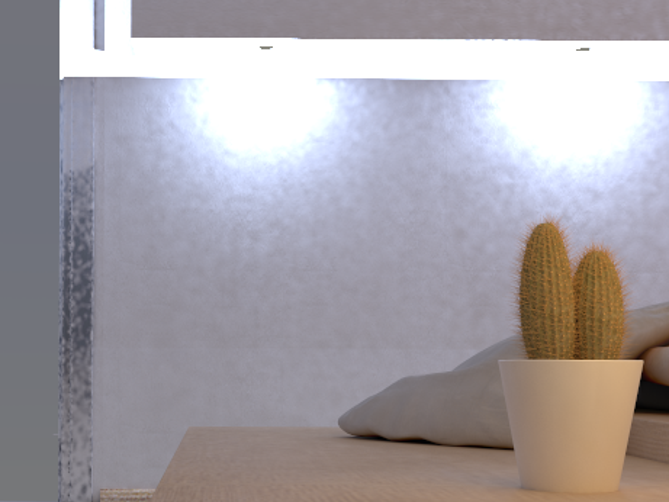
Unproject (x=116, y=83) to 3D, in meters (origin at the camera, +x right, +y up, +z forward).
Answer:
(-0.67, 0.51, 3.96)

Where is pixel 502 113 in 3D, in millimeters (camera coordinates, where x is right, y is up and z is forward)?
(512, 416, 4056)

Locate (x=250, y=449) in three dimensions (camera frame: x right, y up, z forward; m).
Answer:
(-0.12, -0.29, 1.89)

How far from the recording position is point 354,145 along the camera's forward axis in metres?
4.01

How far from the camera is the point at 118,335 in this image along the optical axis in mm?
3895

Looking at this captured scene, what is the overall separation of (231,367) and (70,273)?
571 mm

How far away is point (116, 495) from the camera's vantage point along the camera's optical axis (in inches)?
151

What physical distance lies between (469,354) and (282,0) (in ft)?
3.93

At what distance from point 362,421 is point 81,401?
190 cm

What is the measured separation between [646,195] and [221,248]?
132cm

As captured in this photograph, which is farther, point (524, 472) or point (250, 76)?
point (250, 76)

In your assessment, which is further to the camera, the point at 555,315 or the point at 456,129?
the point at 456,129

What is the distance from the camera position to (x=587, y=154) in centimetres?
407

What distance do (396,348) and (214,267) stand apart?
0.61 metres

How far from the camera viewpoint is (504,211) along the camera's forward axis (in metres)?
4.03

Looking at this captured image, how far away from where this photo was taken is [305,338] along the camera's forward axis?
394 cm

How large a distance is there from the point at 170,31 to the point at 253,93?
0.36 m

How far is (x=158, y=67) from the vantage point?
157 inches

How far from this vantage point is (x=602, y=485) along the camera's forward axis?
1286 mm

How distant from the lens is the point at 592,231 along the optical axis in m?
4.05

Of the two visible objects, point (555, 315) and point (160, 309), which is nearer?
point (555, 315)
